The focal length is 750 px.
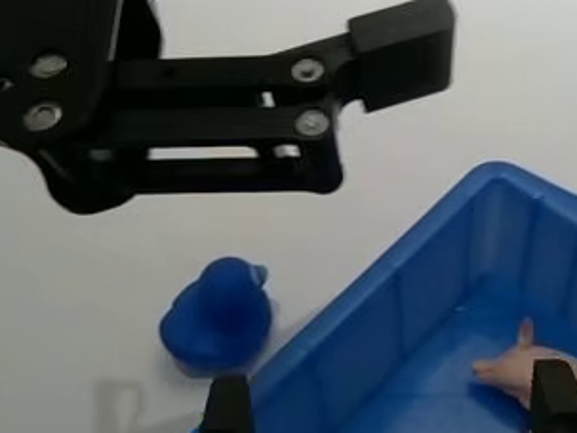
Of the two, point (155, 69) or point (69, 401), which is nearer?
point (155, 69)

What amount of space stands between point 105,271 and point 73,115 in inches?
11.12

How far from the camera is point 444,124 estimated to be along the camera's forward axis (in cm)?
42.8

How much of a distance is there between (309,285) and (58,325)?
0.124m

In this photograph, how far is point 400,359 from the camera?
331 mm

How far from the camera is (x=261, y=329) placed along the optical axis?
34.1 cm

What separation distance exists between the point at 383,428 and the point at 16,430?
16.4cm

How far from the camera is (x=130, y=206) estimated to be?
420 mm

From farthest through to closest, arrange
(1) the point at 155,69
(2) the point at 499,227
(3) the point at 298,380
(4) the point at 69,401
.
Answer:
(4) the point at 69,401 > (2) the point at 499,227 > (3) the point at 298,380 > (1) the point at 155,69

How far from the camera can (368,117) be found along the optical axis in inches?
17.31

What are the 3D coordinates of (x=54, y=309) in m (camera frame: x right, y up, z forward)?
(-0.115, -0.046, 0.386)

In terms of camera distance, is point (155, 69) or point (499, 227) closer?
point (155, 69)

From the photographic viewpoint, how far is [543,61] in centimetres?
44.8

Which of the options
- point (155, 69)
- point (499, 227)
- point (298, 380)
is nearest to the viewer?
point (155, 69)

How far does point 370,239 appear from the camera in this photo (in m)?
0.386

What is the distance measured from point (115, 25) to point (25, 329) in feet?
0.927

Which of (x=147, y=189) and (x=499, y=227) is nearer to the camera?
(x=147, y=189)

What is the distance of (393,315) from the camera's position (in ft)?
0.992

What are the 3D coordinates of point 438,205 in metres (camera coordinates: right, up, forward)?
(0.062, 0.005, 0.302)

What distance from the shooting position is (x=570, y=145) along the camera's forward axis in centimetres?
40.5

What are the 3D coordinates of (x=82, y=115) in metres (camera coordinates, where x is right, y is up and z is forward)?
(-0.032, 0.016, 0.123)

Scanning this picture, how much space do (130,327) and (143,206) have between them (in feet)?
0.243

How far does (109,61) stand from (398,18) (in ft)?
0.161
